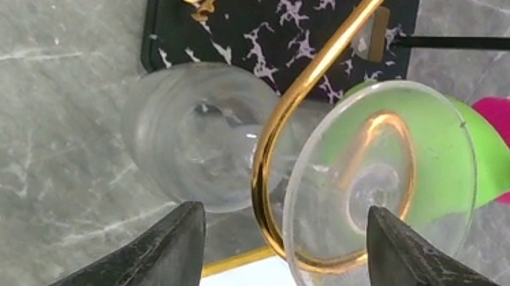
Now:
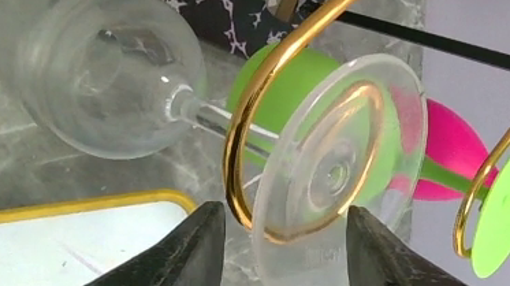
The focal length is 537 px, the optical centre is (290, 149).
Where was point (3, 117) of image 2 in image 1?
[140, 202]
